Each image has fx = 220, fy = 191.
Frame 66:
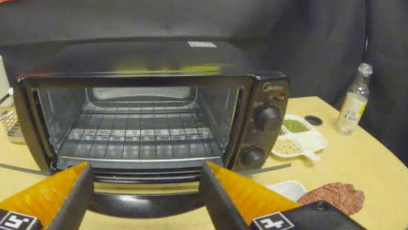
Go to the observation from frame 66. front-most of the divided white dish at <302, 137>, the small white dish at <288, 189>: the small white dish
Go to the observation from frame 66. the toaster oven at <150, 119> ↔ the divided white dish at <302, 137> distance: 32.8 cm
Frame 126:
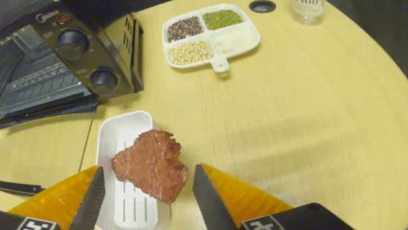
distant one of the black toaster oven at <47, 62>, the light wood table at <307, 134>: the black toaster oven
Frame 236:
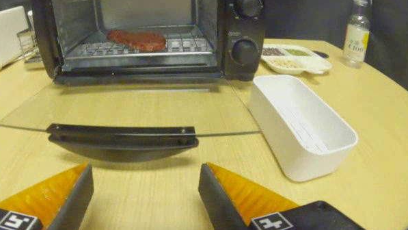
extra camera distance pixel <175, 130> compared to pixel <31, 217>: 11.6 cm
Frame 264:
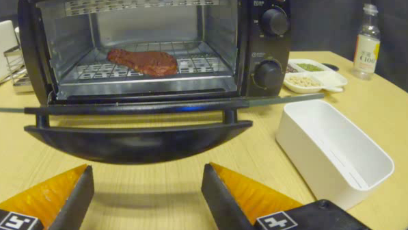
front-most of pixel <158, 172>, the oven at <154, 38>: pixel <158, 172>
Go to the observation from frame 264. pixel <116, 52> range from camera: 31.5 cm
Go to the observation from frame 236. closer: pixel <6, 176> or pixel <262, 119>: pixel <6, 176>
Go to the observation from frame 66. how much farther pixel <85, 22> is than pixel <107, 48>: 14.1 cm
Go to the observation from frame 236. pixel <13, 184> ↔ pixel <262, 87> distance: 31.7 cm
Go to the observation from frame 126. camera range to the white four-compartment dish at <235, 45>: 32.8 cm
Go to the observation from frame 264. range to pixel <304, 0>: 62.8 cm
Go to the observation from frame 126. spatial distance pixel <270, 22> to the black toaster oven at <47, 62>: 44.6 cm
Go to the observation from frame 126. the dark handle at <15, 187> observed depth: 20.6 cm
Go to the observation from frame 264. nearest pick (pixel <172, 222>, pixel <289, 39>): pixel <172, 222>
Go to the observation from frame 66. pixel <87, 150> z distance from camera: 29.5 cm
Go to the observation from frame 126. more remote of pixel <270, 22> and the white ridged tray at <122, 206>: pixel <270, 22>
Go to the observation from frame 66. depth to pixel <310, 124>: 49.6 cm
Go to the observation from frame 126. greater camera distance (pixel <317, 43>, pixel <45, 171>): pixel <317, 43>
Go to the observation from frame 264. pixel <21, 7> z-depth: 16.0 cm
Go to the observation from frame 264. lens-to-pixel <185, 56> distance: 37.0 cm
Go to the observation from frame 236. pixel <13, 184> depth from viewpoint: 14.3 cm
